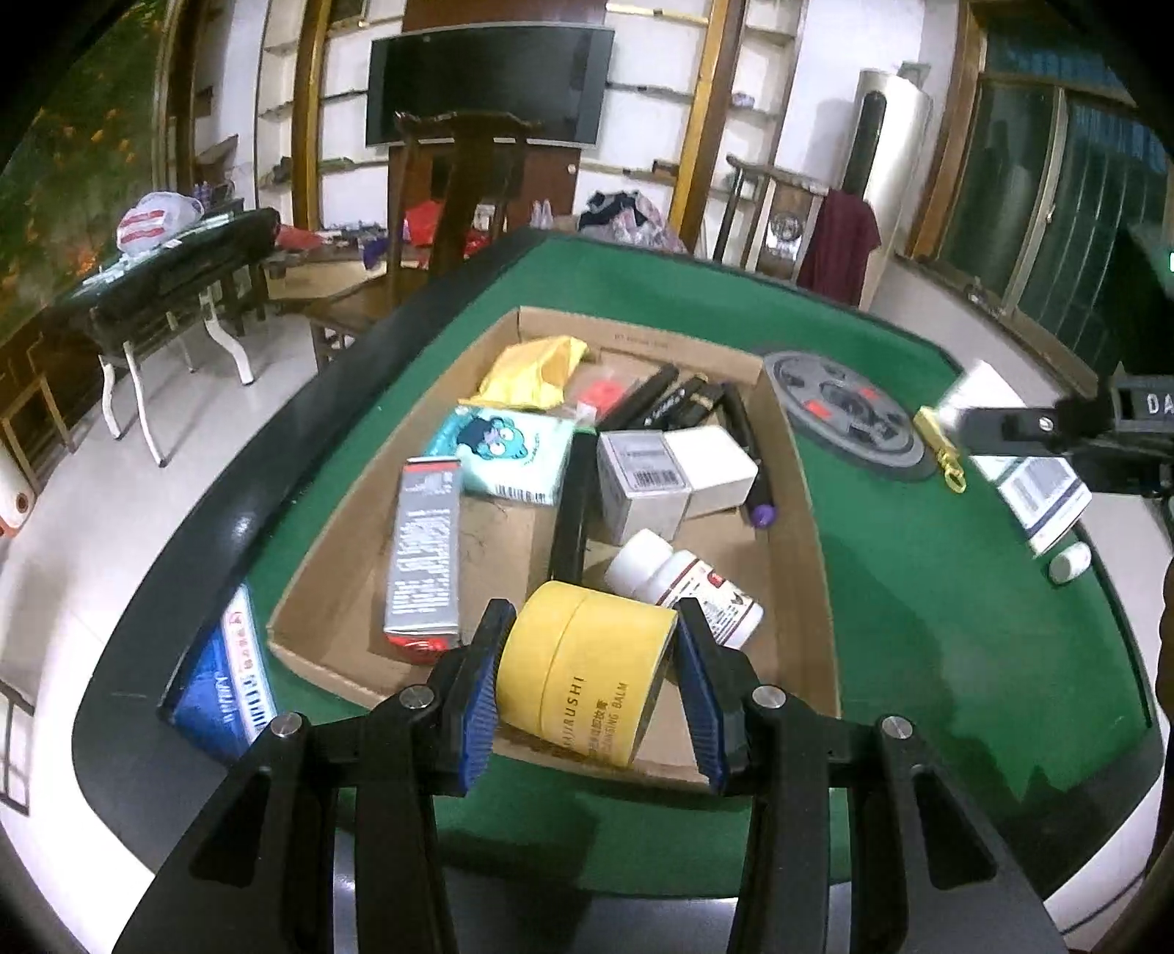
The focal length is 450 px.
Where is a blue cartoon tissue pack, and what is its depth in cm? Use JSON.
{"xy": [511, 455], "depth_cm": 22.6}
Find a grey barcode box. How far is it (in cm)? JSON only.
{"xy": [642, 481], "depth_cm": 20.2}
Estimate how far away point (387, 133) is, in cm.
156.2
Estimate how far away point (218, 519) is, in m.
0.19
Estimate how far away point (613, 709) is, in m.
0.08
